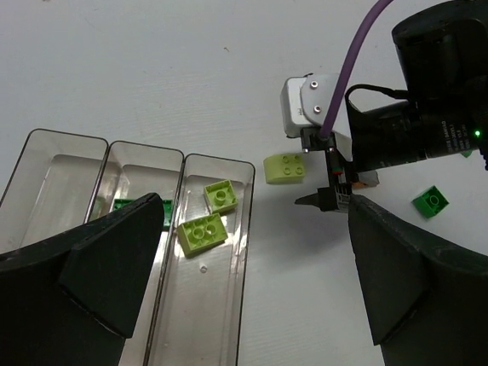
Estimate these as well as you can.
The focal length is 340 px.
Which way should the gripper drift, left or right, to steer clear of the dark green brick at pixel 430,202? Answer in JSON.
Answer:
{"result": "left"}
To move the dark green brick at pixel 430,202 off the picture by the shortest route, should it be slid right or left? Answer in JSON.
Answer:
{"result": "right"}
